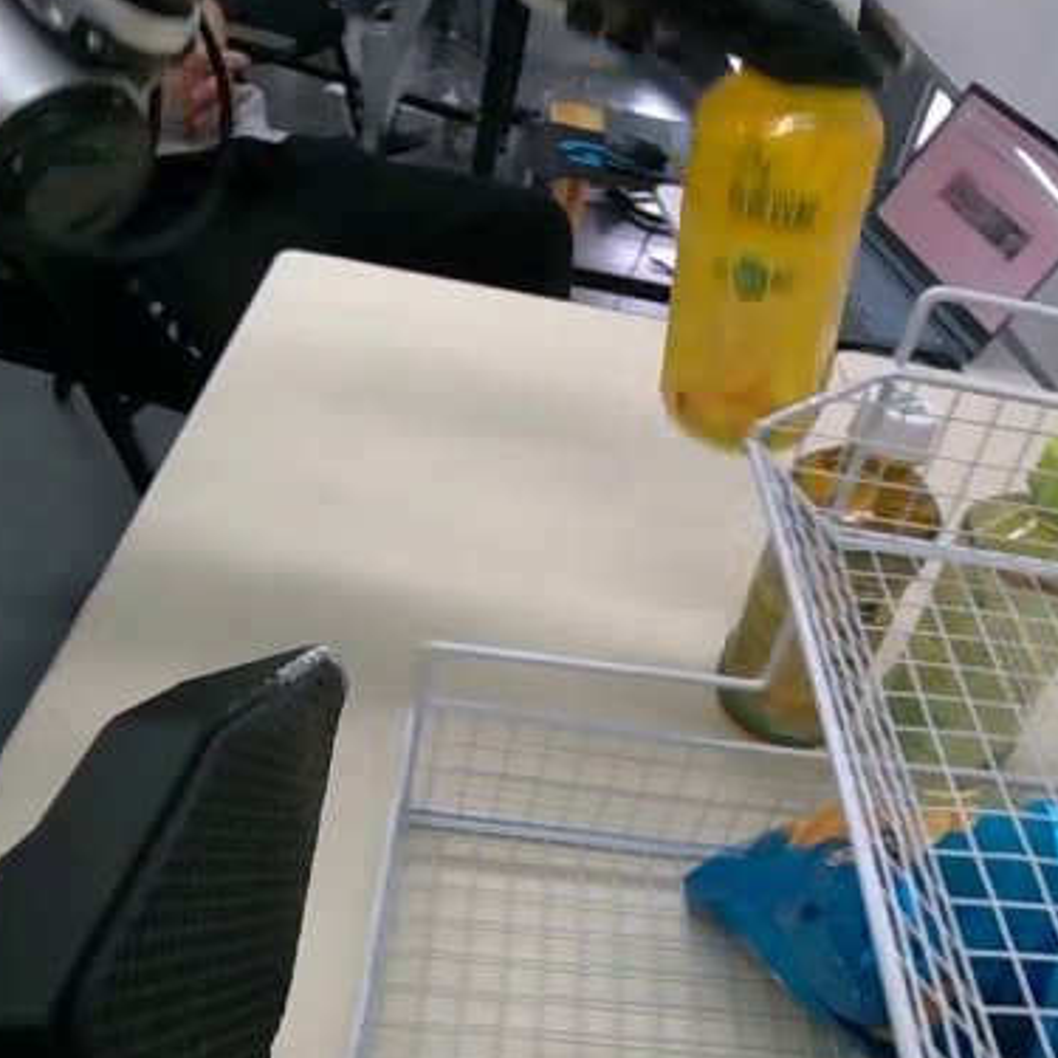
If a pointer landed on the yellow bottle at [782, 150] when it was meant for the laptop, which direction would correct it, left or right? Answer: Right
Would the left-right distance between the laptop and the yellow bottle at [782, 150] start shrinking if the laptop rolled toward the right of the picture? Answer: No
